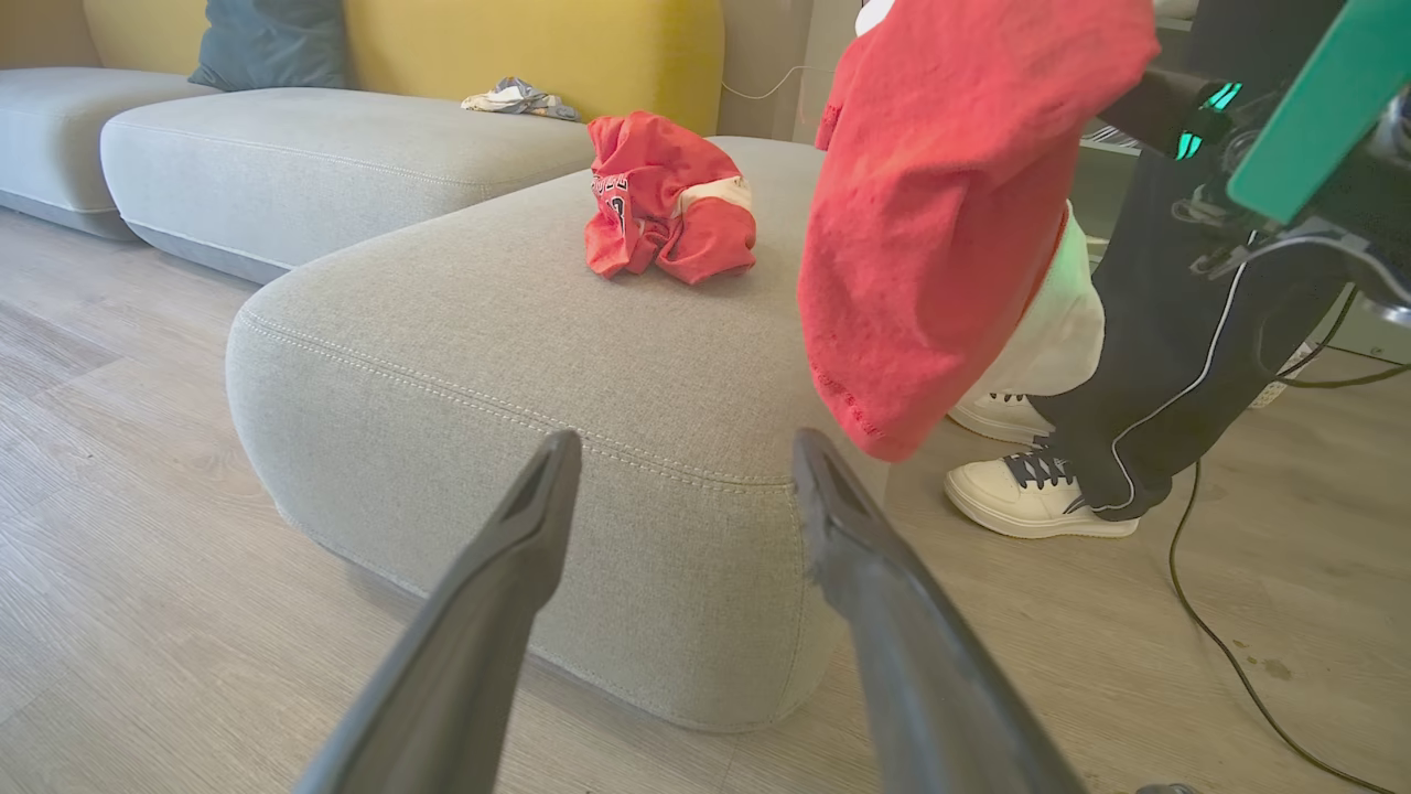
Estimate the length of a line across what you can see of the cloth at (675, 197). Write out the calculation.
Real size ≈ 12.9 cm
Endpoints: (595, 195), (751, 200)
Size in the image = sqrt((751 - 595)^2 + (200 - 195)^2) = 156 px
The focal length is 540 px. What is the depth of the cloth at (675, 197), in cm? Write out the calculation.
Distance = focal length * real size / size in the image = 540 * 12.9 / 156 = 44.7 cm
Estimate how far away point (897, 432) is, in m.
0.229
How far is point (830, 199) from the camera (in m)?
0.200
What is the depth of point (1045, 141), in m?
0.157
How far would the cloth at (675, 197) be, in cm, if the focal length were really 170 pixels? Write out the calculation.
Distance = focal length * real size / size in the image = 170 * 12.9 / 156 = 14.1 cm
